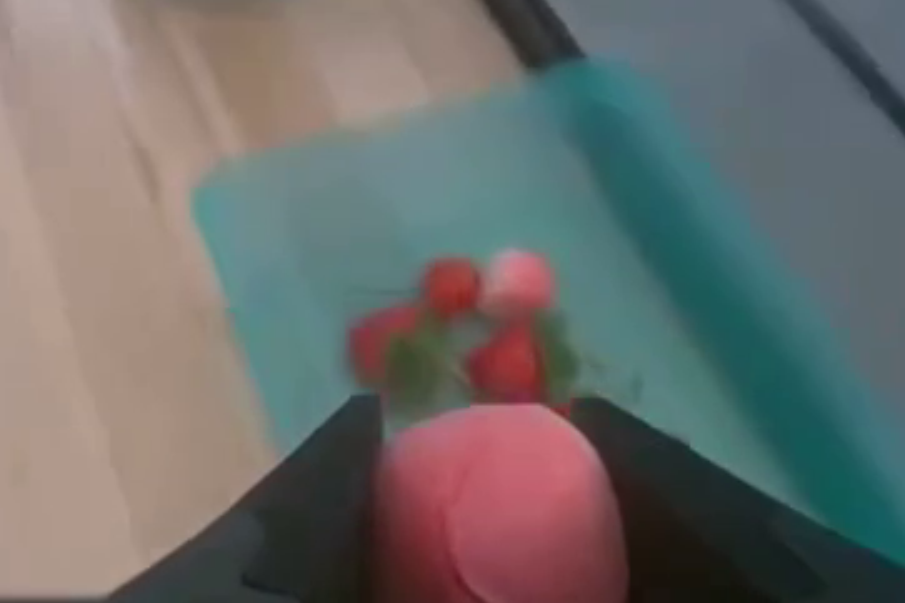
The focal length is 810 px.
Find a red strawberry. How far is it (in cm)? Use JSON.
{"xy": [393, 321], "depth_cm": 31.0}
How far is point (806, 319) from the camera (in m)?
0.292
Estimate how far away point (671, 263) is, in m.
0.352
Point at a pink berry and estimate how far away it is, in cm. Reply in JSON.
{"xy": [521, 281], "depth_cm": 32.2}
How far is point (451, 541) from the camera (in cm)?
8.1
